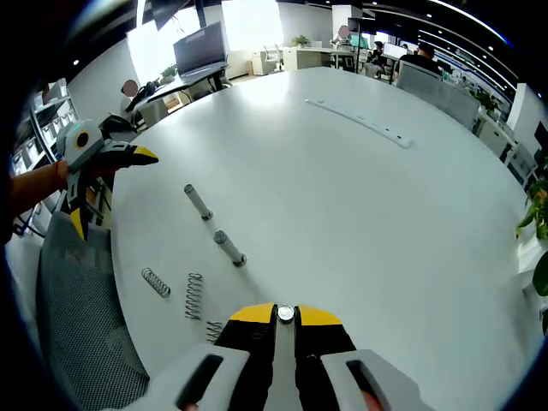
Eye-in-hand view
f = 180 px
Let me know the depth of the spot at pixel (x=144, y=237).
0.223 m
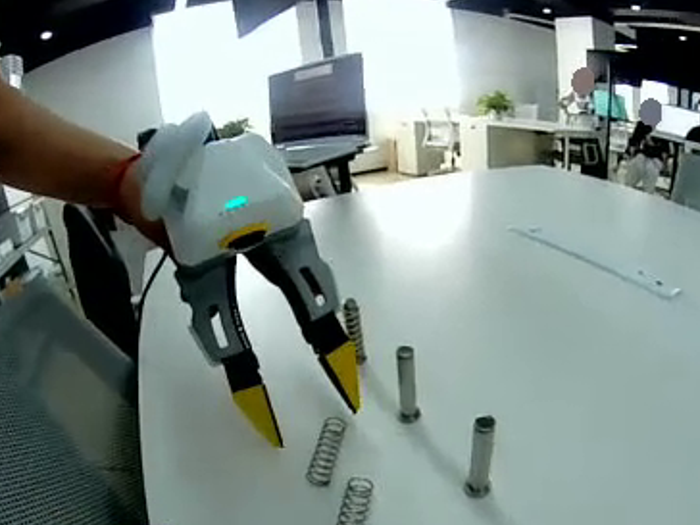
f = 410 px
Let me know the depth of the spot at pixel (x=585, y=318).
0.368 m
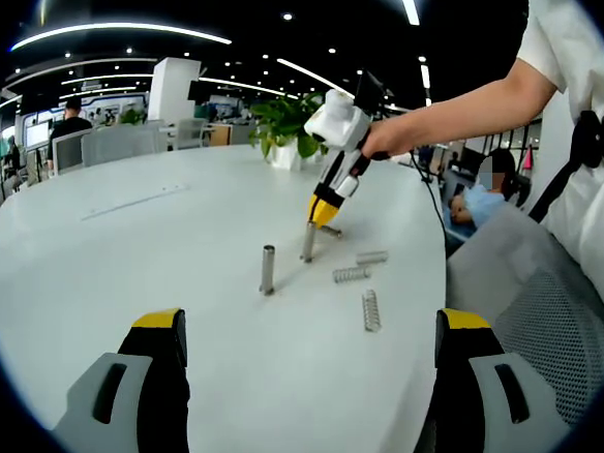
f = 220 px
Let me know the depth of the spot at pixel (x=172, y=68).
3.615 m
